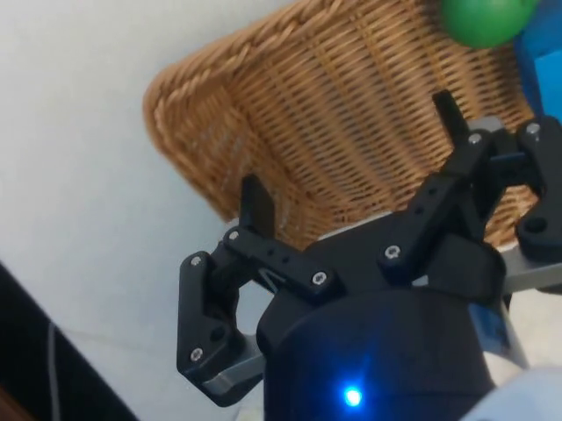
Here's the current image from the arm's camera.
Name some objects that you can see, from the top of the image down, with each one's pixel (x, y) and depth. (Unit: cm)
green ball: [478, 24]; 24.4 cm
blue box: [538, 48]; 24.2 cm
brown wicker basket: [328, 103]; 31.5 cm

